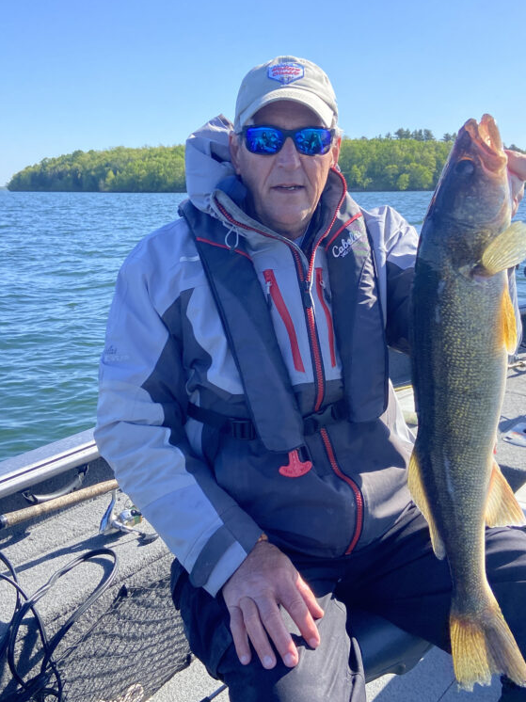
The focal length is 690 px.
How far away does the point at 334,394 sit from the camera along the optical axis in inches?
92.5

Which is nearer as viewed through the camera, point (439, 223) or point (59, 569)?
point (439, 223)

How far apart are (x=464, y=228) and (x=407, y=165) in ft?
124

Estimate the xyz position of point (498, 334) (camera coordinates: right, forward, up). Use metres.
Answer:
(0.68, 1.99, 0.05)

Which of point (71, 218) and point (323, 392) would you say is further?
point (71, 218)

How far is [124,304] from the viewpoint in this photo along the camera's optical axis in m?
2.28

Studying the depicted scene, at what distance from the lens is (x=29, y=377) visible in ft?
38.4

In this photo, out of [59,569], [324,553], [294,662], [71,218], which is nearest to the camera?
[294,662]

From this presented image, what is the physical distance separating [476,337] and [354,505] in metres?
0.67

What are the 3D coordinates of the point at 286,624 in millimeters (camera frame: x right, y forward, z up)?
(67, 1964, -766)

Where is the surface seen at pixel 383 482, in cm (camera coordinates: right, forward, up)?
(41, 234, -44)

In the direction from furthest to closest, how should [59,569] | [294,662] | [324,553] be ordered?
[59,569] > [324,553] > [294,662]

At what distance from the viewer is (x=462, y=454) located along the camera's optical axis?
2.03 m

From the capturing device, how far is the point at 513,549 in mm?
2190

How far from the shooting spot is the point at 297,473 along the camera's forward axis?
2.21 m

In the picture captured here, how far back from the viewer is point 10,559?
10.6ft

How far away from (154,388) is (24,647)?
1.08 metres

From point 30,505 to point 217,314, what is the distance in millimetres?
1853

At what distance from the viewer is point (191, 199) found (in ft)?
8.21

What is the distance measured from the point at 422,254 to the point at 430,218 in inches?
4.6

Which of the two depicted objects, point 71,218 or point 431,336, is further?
point 71,218

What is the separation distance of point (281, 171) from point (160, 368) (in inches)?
31.9

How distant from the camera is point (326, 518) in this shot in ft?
7.22
